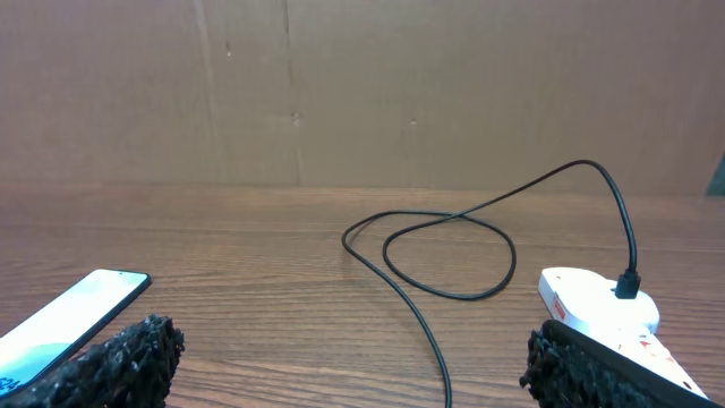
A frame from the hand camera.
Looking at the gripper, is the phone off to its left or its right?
Hmm, left.

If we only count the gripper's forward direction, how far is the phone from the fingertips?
16.8 cm forward.

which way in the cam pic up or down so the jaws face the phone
Down, toward the phone.

